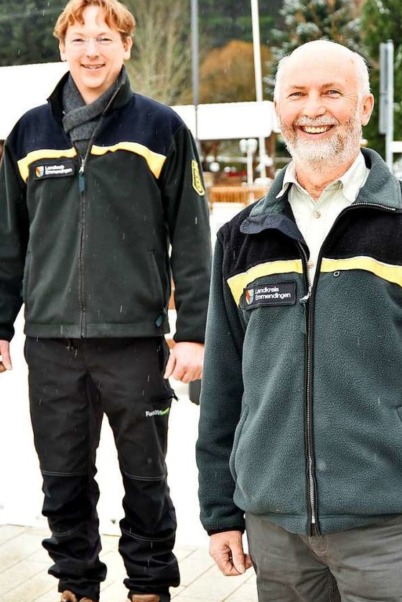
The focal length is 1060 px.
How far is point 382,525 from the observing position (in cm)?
235

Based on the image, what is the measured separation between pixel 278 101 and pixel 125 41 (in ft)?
4.89

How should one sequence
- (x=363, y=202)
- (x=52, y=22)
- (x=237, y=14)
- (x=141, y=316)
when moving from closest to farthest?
(x=363, y=202)
(x=141, y=316)
(x=52, y=22)
(x=237, y=14)

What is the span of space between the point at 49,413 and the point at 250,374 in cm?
142

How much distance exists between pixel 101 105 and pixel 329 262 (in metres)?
1.60

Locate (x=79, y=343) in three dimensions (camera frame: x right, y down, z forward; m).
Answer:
(-0.43, 0.15, 3.71)

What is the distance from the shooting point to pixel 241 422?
102 inches

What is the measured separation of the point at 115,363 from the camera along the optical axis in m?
3.70

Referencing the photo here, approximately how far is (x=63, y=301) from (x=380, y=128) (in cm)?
1093

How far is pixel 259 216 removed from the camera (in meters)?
2.56

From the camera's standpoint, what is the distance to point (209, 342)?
2738 mm

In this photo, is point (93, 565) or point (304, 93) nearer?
point (304, 93)

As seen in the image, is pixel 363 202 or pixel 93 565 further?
pixel 93 565

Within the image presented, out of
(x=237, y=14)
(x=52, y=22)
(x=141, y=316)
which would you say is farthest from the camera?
(x=237, y=14)

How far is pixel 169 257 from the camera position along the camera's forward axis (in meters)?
4.00

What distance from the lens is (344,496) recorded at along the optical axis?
2.34m

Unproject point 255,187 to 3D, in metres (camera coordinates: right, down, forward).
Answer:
(1.72, -3.55, 33.18)

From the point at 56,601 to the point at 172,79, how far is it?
34.7 metres

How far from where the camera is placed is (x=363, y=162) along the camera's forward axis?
2.54 metres

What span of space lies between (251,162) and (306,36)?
681 cm

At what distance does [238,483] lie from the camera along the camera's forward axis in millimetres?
2542

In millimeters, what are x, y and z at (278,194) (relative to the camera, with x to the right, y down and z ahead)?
(189, -257, 2565)
